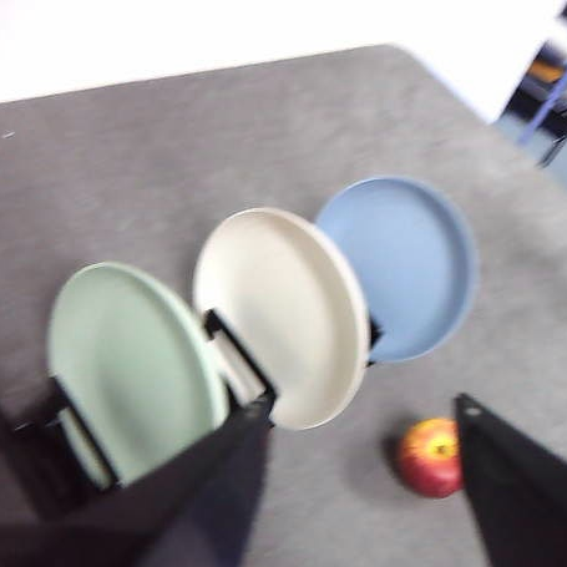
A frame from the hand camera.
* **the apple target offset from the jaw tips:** 62 mm right, 258 mm down, 323 mm forward
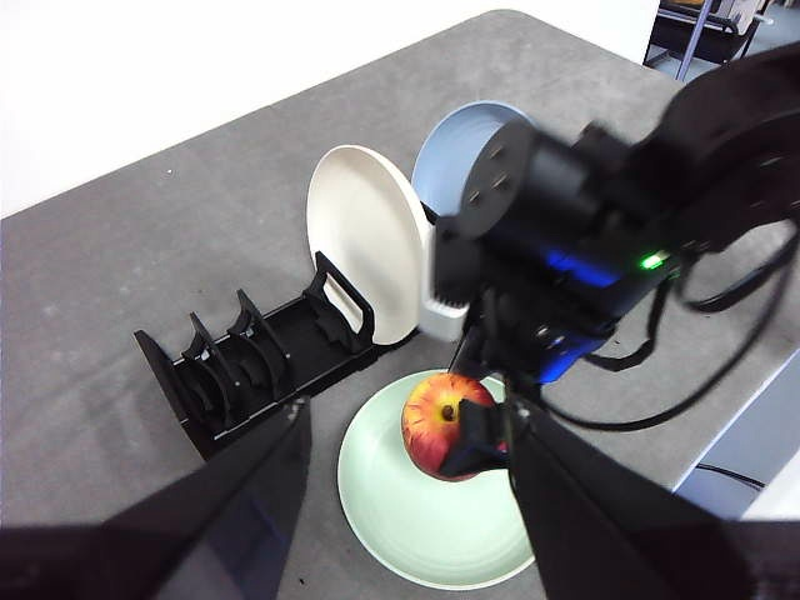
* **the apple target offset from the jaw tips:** 15 mm right, 137 mm down, 200 mm forward
